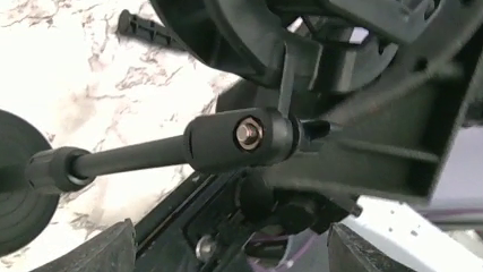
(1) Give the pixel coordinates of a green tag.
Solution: I don't see the green tag anywhere in the frame.
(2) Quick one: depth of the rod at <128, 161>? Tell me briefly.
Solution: It's roughly 18.8 cm from the lens.
